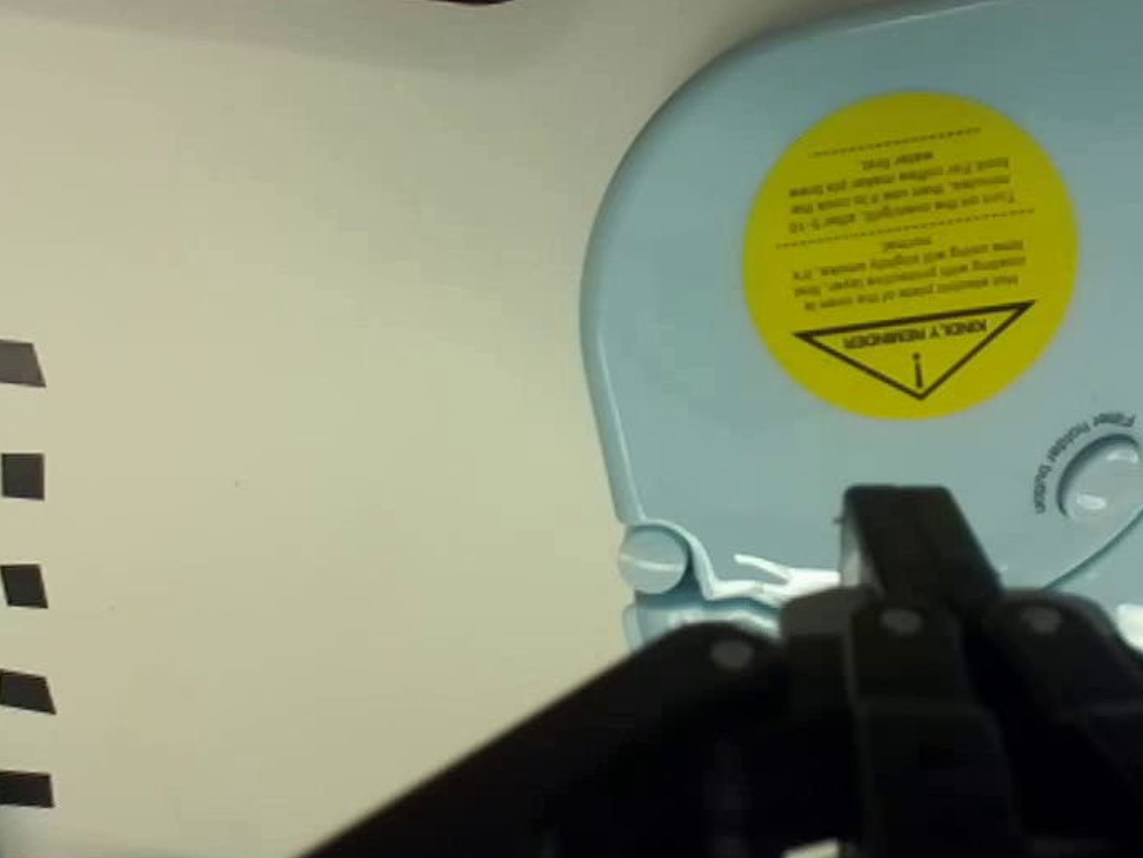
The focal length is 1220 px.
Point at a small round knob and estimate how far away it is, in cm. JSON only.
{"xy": [655, 558], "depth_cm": 26.2}
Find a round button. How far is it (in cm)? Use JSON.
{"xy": [1100, 478], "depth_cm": 24.8}
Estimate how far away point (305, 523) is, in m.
0.498
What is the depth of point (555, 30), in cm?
43.4
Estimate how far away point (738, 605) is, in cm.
26.5
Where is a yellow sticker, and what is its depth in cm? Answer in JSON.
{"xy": [912, 255], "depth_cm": 23.8}
